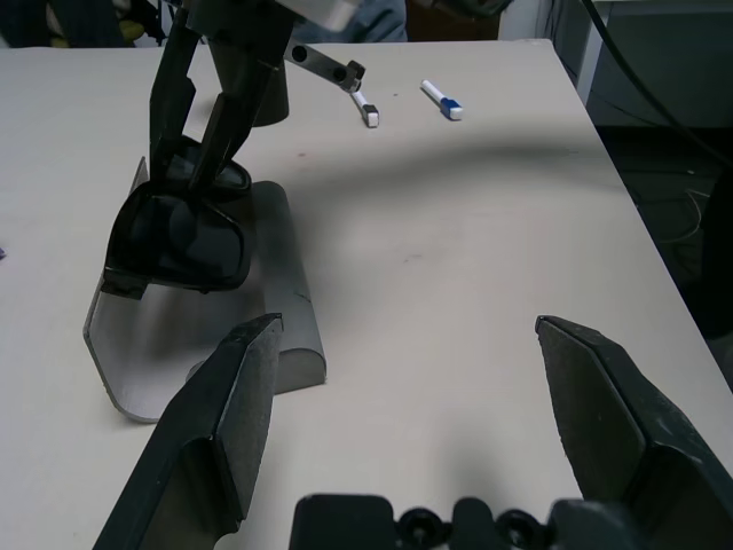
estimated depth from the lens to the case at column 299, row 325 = 19 centimetres.
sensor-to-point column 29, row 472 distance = 17 centimetres.
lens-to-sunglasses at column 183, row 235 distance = 19 centimetres.
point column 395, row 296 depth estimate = 23 centimetres.
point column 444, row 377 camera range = 19 centimetres.
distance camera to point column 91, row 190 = 35 centimetres.
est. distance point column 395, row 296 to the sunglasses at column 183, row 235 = 11 centimetres.
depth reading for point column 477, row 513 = 6 centimetres.
